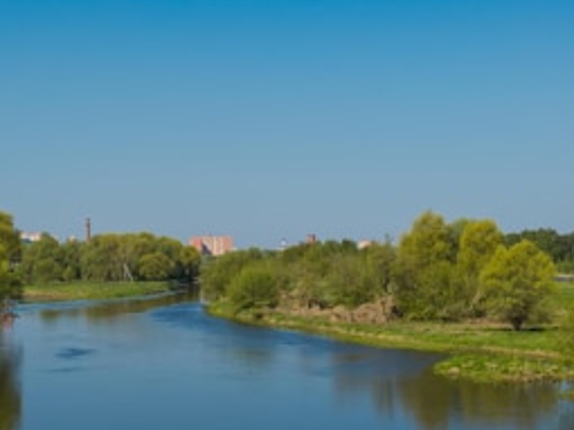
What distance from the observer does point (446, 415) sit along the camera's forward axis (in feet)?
137

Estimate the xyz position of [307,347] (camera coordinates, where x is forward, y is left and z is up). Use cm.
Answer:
(6896, -132, -882)

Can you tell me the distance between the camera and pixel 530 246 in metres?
74.9

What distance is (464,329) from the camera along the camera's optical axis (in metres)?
74.4

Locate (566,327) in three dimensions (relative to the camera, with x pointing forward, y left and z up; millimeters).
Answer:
(47232, -12598, -5077)

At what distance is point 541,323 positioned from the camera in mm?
77883

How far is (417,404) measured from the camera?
146ft

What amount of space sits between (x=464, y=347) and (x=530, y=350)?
5.25 m

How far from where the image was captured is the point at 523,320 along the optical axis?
2918 inches

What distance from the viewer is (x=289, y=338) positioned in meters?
75.5

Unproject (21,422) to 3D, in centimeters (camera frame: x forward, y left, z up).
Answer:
(3929, 1015, -790)

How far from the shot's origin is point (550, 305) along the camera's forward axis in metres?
80.6

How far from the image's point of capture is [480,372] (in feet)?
175
